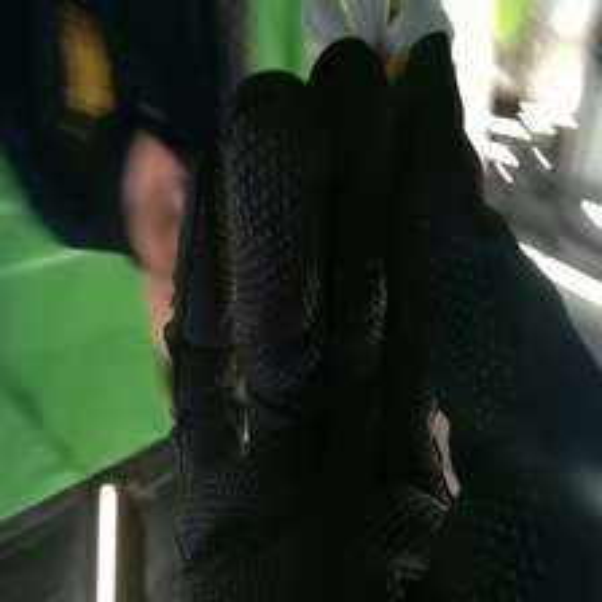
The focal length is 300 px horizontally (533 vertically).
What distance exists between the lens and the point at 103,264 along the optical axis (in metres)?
1.126

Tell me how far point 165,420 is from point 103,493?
0.786 metres

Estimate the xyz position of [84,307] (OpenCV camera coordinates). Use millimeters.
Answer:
(-820, 18, 1125)

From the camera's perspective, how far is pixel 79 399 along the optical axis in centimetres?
118.5

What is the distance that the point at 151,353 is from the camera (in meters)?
1.287

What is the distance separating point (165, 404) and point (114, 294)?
360mm

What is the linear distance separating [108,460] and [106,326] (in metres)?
0.360

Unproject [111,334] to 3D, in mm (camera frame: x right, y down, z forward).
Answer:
(-759, 79, 1190)

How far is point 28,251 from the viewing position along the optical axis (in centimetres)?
101.0

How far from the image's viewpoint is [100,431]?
125.1 centimetres

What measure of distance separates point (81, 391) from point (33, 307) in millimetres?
240

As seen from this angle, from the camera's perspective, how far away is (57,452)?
3.907ft

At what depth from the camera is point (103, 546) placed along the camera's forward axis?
1.727 meters

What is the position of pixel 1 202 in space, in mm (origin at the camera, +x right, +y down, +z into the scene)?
(-948, -169, 946)

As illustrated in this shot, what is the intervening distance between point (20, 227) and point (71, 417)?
1.460ft

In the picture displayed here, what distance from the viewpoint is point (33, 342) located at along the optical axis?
107.6 cm

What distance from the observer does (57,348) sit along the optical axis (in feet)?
3.653
